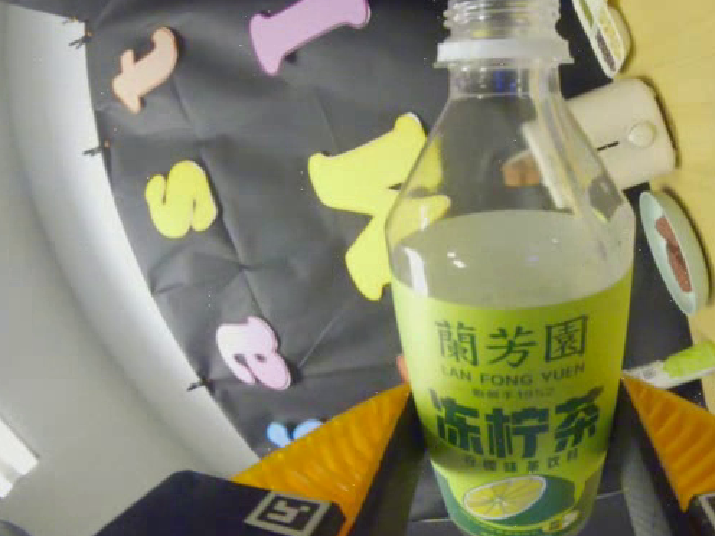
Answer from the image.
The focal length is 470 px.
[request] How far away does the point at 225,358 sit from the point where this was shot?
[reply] Around 127.2 centimetres.
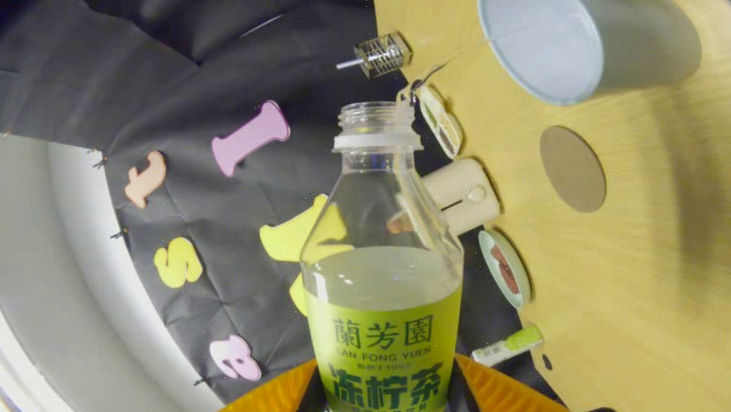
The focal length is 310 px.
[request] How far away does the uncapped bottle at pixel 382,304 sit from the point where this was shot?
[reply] Around 8.4 centimetres.
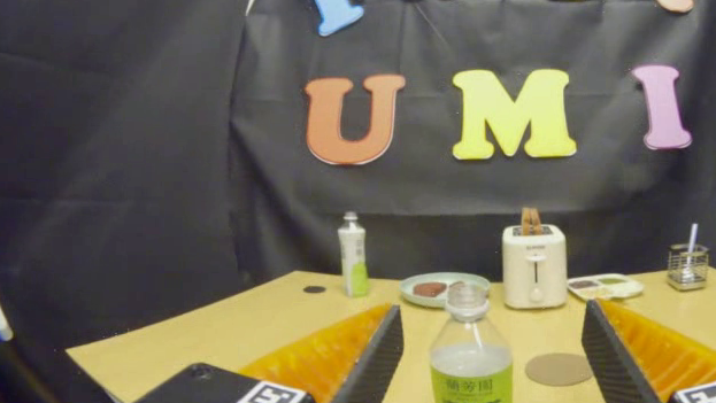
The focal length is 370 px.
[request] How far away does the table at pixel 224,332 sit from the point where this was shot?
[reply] Around 58.2 centimetres.
